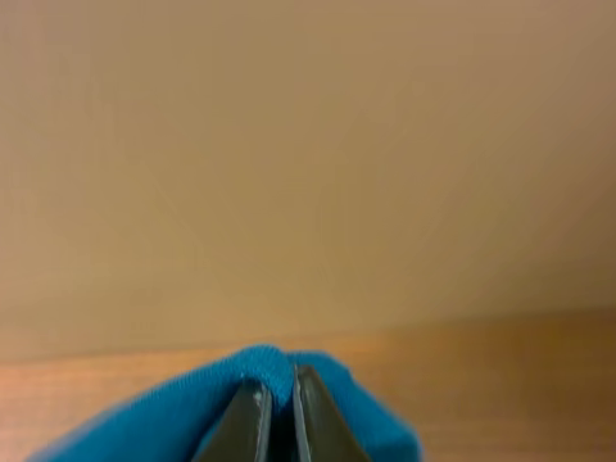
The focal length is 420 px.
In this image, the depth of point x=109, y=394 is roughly 15.4 inches.
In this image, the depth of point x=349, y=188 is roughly 12.4 inches.
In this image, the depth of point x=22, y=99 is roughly 9.9 inches.
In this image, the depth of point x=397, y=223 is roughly 13.4 inches.
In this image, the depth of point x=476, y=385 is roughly 15.0 inches.
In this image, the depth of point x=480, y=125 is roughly 11.4 inches.
